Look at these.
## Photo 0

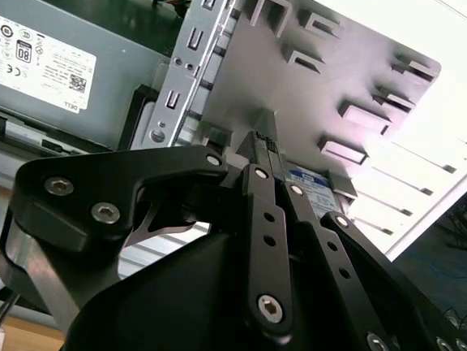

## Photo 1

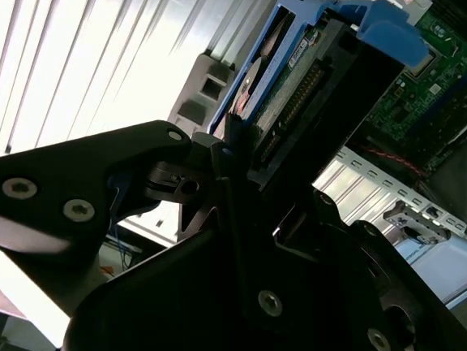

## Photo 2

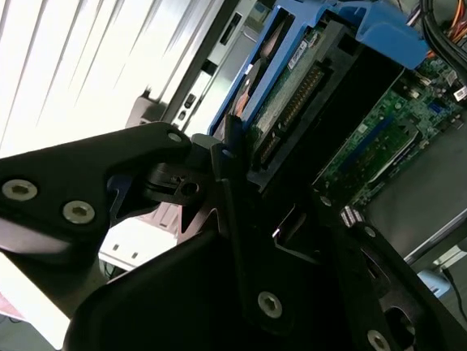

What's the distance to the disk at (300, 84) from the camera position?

11.3 cm

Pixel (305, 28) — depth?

13.3 cm

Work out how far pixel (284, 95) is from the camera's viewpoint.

12.3 cm

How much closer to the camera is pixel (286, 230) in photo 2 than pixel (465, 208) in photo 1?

29.5 cm

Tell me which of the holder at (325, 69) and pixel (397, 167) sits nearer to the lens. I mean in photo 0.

the holder at (325, 69)

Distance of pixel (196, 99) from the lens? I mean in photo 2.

29.2 cm

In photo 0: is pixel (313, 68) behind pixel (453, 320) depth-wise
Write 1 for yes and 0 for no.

0

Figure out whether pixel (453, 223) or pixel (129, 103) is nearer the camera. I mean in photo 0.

pixel (129, 103)

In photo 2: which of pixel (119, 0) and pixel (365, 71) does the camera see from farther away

pixel (119, 0)

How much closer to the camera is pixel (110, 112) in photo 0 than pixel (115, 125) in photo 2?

27.7 cm

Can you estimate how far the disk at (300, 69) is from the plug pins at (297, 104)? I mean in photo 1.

1.6 cm

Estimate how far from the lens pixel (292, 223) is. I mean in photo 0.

10.9 cm

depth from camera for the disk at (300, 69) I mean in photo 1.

12.1 cm

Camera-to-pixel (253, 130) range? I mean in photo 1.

14.5 cm

